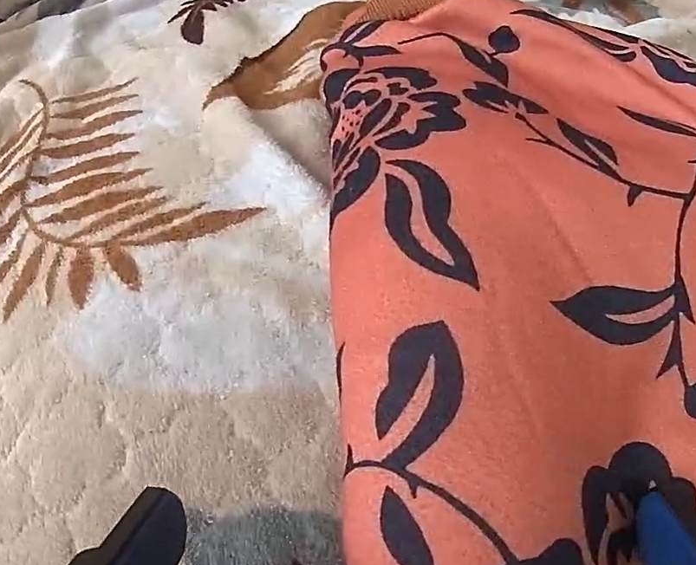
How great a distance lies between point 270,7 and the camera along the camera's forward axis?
0.30m

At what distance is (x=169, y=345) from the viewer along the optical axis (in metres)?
0.17

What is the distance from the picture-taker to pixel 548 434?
8.9cm

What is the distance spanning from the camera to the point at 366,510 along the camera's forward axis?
88mm

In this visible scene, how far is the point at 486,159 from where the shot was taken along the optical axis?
0.12 meters

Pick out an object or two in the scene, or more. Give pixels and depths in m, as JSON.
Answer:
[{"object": "cream blanket", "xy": [17, 351], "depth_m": 0.166}, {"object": "orange cloth", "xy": [582, 298], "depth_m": 0.104}]

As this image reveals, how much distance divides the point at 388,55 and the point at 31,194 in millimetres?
169

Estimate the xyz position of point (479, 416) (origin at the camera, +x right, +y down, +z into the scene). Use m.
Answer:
(0.023, 0.024, 0.090)

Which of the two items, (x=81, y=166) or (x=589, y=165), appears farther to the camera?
(x=81, y=166)

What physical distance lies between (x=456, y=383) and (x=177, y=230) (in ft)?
0.45

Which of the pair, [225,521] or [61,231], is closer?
[225,521]

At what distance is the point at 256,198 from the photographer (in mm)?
202

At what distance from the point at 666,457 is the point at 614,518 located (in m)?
0.02

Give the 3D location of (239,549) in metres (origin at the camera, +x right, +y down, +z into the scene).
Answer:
(-0.031, 0.070, 0.127)

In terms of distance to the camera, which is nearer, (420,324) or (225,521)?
(420,324)

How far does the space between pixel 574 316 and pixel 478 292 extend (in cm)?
2.1

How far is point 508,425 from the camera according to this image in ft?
0.29

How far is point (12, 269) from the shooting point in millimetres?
188
